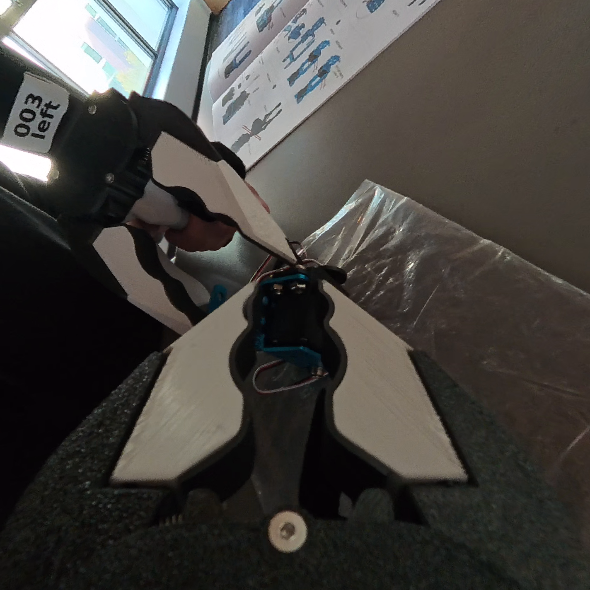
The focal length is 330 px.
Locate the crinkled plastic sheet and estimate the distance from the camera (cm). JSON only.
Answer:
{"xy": [475, 286], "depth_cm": 15.8}

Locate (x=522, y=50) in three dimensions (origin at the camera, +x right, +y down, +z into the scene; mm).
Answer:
(131, -138, 204)

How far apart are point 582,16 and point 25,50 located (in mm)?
3089

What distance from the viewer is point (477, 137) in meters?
0.20

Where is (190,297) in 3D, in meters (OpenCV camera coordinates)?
(-0.059, 0.003, 0.187)

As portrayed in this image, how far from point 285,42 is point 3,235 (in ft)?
1.20

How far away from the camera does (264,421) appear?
7.74 inches

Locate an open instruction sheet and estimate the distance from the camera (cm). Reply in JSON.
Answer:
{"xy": [324, 37], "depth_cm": 36.4}

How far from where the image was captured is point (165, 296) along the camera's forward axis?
0.17 metres

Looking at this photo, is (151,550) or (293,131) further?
(293,131)

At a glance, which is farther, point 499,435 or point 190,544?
point 499,435

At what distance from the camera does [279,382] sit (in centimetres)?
20.3

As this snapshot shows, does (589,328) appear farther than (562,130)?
No

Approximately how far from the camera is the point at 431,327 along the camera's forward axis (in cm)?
16.2

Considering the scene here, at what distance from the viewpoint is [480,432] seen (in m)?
0.07

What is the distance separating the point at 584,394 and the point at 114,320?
0.30m

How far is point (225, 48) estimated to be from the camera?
56.0 cm

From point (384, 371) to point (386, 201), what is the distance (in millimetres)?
156

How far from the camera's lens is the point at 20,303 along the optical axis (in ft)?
0.73
